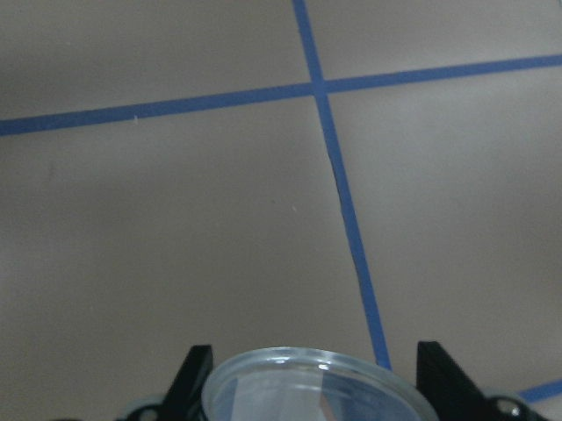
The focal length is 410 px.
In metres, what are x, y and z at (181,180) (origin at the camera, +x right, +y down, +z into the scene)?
(-0.066, -0.021, 0.267)

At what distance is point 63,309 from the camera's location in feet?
0.794

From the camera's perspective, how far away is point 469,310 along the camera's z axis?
0.977 ft

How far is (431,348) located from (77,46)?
0.890 feet

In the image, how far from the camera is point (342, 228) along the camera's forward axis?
28.6cm

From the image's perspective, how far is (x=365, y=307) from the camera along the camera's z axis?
0.281 m

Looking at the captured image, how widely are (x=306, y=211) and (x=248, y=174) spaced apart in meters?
0.047

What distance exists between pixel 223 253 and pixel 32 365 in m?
0.127

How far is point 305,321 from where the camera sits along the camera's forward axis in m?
0.271

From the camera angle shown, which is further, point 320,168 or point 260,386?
point 320,168

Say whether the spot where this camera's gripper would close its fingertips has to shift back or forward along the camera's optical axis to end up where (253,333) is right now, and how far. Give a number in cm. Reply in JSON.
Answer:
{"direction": "forward", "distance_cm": 10.3}

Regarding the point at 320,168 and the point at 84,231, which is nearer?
the point at 84,231

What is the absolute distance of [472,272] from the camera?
0.302 m

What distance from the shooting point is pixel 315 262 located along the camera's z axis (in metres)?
0.278

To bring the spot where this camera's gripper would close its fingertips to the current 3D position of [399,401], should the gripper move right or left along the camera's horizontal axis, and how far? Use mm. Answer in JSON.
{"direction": "right", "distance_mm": 32}

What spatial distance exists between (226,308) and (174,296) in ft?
0.109

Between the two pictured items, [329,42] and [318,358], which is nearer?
[318,358]

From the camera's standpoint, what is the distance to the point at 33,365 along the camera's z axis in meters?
0.235

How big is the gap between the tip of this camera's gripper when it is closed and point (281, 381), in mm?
17

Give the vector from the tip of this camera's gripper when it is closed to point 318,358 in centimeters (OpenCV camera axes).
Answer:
(0.3, 0.2, 0.6)

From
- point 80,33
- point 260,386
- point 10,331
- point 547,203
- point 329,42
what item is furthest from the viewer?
point 547,203

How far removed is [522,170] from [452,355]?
0.156m

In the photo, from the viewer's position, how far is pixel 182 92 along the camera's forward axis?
0.274m

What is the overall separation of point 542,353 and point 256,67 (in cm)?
30.0

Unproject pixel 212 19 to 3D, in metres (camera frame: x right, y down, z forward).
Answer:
(-0.049, -0.135, 0.286)

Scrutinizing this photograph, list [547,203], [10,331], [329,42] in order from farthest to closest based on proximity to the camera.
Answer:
1. [547,203]
2. [329,42]
3. [10,331]

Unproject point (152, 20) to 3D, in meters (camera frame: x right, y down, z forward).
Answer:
(-0.088, -0.131, 0.277)
